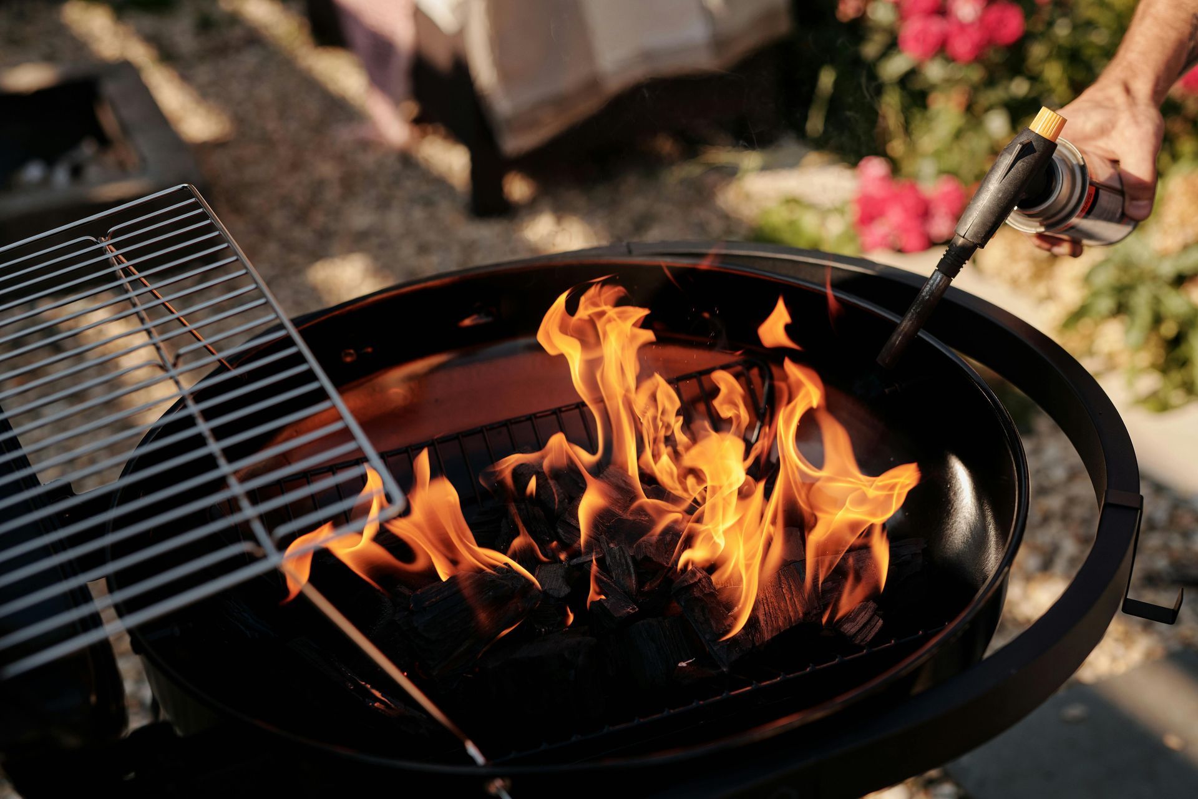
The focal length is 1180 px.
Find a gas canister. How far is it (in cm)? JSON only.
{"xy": [1076, 200], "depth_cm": 80.6}
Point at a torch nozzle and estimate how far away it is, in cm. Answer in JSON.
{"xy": [984, 218], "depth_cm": 75.1}
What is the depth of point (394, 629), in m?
0.790
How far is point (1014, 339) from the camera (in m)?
0.851
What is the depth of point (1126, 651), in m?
1.200
